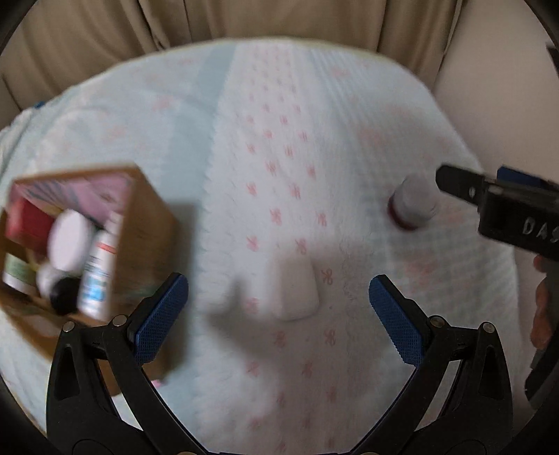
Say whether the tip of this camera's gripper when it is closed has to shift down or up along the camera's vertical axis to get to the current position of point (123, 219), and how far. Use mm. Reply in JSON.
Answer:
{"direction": "up", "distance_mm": 33}

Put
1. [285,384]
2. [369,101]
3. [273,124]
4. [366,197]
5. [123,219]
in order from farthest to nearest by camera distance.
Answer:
1. [369,101]
2. [273,124]
3. [366,197]
4. [285,384]
5. [123,219]

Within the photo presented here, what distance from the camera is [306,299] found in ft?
0.616

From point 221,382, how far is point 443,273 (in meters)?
0.269

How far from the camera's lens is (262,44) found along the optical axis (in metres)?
0.445

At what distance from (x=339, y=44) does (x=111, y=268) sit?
761 mm

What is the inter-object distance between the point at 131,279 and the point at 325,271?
0.172m

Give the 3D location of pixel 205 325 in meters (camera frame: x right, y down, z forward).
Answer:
(-0.067, 0.100, 0.172)

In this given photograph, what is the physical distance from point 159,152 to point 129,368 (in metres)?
0.289

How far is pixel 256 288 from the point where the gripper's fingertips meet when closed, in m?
0.072

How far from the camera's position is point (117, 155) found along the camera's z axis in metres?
0.262

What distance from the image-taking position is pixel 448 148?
1.006 ft

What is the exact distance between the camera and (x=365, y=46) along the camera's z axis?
493mm

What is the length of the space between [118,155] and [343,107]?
15.05 inches

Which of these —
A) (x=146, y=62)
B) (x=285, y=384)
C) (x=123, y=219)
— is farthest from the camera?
(x=146, y=62)

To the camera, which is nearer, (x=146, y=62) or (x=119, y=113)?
(x=119, y=113)

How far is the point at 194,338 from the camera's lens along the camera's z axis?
165mm

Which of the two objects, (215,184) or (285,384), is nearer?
(285,384)

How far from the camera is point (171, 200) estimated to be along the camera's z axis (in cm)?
22.9

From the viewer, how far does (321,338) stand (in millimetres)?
171

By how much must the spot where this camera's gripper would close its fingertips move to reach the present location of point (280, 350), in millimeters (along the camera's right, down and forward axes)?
(2, 84, 35)

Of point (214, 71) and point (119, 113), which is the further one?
point (214, 71)

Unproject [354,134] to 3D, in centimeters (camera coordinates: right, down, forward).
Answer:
(11.2, -12.2, 29.1)

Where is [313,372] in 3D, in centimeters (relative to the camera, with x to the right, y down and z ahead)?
(3.2, 14.0, 15.5)

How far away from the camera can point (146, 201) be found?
15.3 cm

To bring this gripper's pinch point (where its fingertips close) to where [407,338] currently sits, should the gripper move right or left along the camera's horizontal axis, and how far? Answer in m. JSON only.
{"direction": "right", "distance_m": 0.053}

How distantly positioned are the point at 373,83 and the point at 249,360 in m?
0.545
